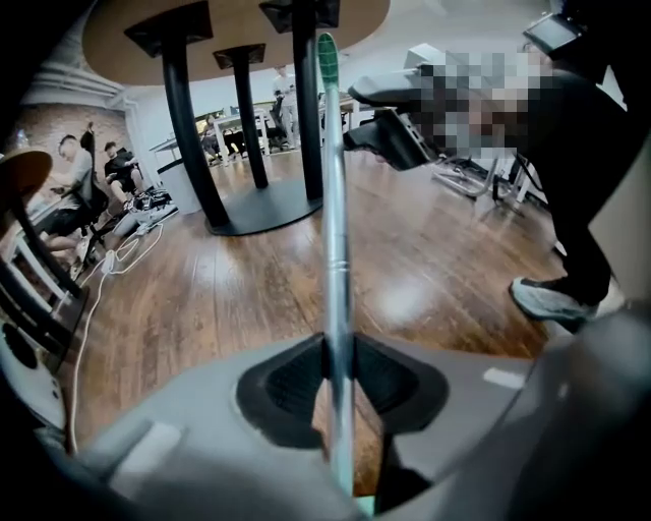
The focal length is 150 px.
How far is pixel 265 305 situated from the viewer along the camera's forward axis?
249 millimetres

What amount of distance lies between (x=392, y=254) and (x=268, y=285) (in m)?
0.27

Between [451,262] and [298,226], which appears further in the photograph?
[298,226]

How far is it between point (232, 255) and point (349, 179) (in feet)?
1.99

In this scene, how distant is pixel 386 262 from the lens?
0.32m

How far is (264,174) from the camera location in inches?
28.04

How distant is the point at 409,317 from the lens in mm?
226

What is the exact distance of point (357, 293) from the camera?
10.46 inches

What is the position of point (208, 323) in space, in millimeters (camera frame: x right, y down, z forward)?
(-218, 118, 221)

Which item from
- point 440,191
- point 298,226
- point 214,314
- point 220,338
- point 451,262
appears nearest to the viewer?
point 220,338

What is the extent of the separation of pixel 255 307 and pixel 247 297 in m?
0.03

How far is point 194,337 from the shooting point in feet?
0.66

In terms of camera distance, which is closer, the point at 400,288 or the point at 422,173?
the point at 400,288

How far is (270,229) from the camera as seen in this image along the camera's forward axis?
0.42 m

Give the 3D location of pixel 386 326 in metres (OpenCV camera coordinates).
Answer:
(0.086, 0.107, 0.220)

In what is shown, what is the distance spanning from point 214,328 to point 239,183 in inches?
36.00

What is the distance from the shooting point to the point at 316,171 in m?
0.51
